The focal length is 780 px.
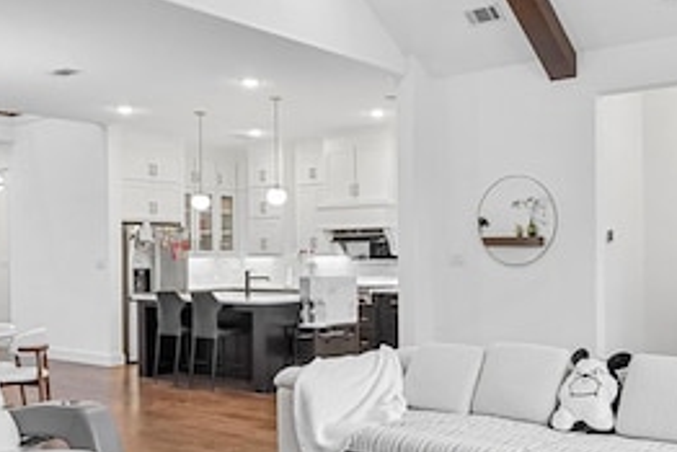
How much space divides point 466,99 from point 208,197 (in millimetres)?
4849

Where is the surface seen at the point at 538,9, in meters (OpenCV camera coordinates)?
(1.44, -1.54, 5.41)

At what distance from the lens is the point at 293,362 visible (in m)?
7.51

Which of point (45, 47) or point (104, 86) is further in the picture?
point (104, 86)

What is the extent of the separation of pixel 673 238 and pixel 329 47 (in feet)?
11.7

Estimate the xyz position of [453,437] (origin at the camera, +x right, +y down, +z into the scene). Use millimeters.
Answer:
(546, 988, 3539)

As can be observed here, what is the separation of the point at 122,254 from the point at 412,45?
463 centimetres

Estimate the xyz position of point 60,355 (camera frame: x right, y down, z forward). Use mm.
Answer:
(-3233, 1567, 9906)

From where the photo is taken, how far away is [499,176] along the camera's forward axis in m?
6.45

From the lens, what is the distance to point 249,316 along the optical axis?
25.0ft

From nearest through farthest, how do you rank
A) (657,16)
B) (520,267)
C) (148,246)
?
(657,16)
(520,267)
(148,246)

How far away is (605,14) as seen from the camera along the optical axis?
5498 mm

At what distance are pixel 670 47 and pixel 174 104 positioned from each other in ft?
15.9

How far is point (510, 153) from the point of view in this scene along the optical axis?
252 inches

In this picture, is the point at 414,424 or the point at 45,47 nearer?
the point at 414,424

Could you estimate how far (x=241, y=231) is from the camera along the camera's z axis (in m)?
11.5

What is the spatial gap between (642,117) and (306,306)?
3588 millimetres

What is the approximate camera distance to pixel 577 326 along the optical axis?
593cm

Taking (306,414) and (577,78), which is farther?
(577,78)

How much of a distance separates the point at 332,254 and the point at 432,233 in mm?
3644

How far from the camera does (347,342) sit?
754 centimetres

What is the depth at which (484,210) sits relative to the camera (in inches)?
258

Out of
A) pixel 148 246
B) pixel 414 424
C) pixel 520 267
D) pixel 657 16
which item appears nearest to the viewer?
pixel 414 424
